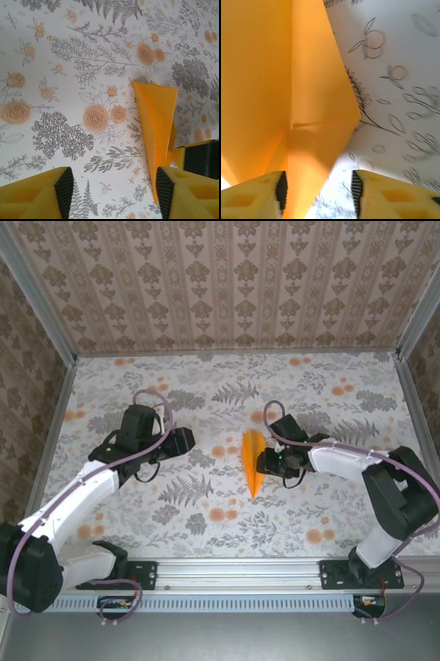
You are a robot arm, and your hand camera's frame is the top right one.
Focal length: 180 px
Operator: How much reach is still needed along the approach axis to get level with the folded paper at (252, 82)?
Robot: 28mm
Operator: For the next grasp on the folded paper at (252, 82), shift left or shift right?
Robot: Left
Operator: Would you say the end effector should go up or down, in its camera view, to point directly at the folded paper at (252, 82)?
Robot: Up
